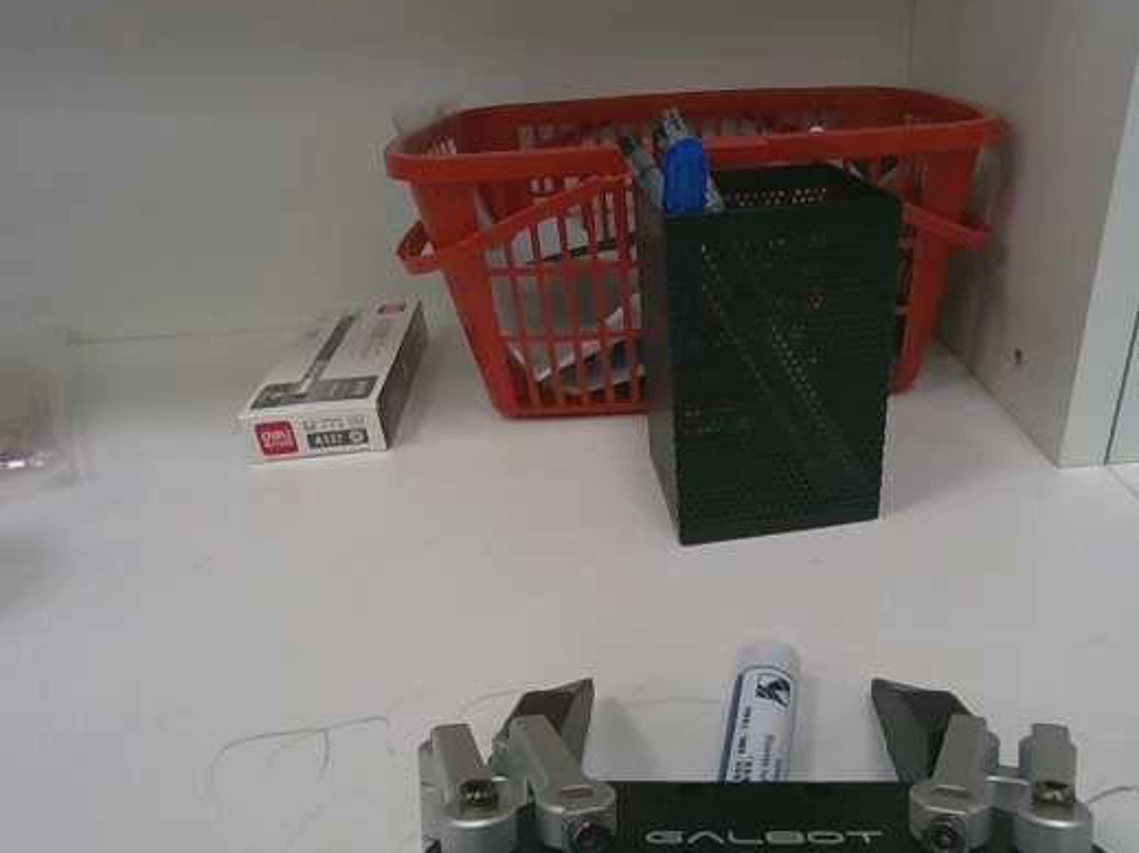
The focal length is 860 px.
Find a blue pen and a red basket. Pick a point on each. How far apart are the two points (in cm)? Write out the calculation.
Blue pen: pixel (685, 178), depth ~ 23.4 cm
Red basket: pixel (551, 222), depth ~ 33.0 cm
Gap across the image ~ 5.6 cm
Depth gap = 33.0 - 23.4 = 9.6 cm
Straight-line distance = sqrt(gap across the image**2 + depth gap**2) = sqrt(5.6**2 + 9.6**2) = 11.1 cm
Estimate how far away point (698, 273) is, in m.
0.25
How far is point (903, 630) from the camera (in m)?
0.25
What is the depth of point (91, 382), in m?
0.46
